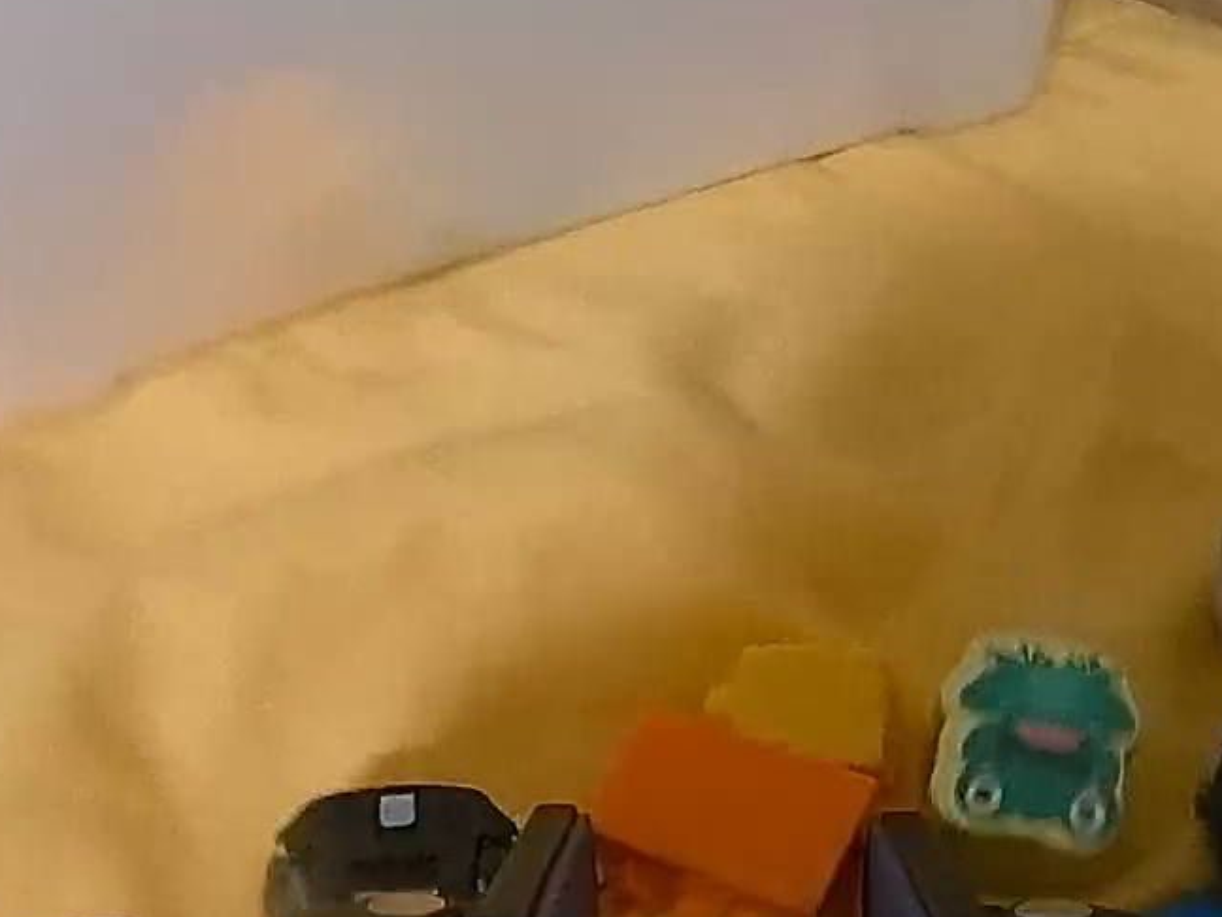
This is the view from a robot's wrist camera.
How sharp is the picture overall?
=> Rather soft and blurry
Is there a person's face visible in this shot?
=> No, there is no person's face in view.
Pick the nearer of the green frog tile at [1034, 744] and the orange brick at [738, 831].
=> The orange brick.
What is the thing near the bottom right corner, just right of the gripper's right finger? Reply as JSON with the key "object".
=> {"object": "flat green cartoon frog piece with a pale border"}
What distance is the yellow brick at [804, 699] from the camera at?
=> 15.8cm.
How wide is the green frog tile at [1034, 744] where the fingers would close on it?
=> 2.3cm.
